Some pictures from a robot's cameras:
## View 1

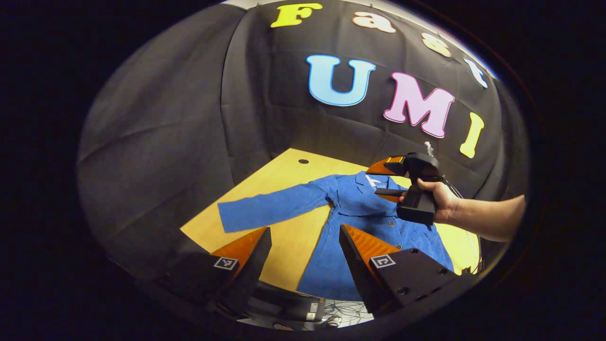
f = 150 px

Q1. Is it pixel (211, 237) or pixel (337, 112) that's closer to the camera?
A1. pixel (211, 237)

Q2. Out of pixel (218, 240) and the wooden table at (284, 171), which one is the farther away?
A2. the wooden table at (284, 171)

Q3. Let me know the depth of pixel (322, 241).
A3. 31.6cm

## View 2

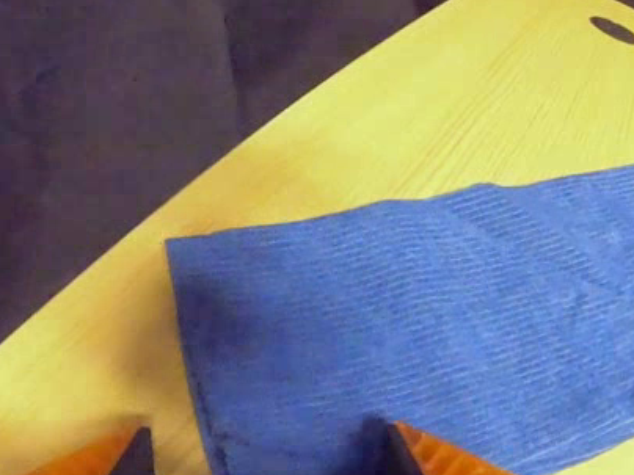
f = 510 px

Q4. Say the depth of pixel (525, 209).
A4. 20.5cm

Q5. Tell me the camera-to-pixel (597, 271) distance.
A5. 18.8cm

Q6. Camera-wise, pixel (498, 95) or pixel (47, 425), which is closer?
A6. pixel (47, 425)

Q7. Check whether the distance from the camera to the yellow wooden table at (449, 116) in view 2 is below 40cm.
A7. yep

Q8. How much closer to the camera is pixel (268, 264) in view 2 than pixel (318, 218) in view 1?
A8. 21.4cm

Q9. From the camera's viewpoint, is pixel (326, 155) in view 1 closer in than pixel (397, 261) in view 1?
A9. nope

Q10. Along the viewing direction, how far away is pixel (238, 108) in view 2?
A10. 49.2cm

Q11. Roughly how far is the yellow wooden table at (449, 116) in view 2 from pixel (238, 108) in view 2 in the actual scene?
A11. 29.5cm

